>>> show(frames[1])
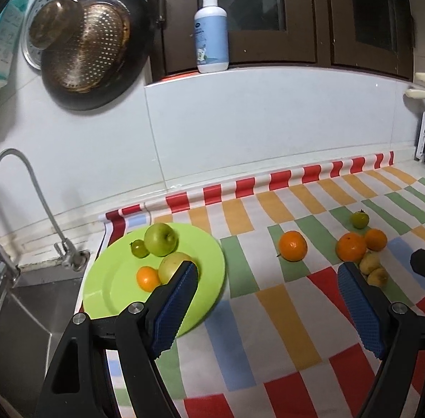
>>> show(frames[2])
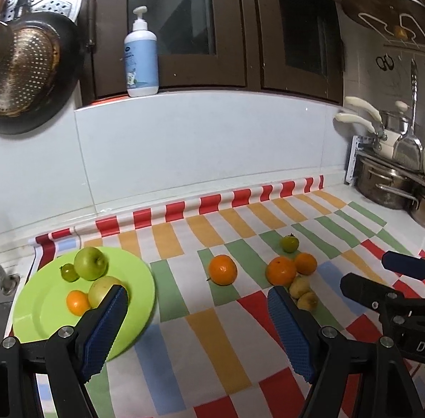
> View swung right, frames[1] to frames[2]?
yes
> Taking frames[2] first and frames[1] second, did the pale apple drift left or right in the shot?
right
